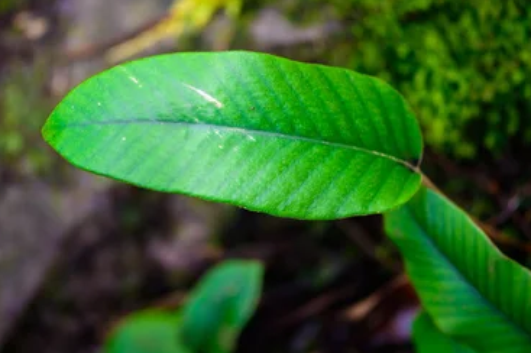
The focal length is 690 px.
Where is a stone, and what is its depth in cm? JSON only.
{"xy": [288, 31], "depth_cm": 24.6}
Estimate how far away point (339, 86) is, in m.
0.159
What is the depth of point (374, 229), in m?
0.249
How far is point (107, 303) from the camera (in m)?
0.286
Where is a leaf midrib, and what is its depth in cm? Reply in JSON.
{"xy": [249, 130], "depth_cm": 15.6}
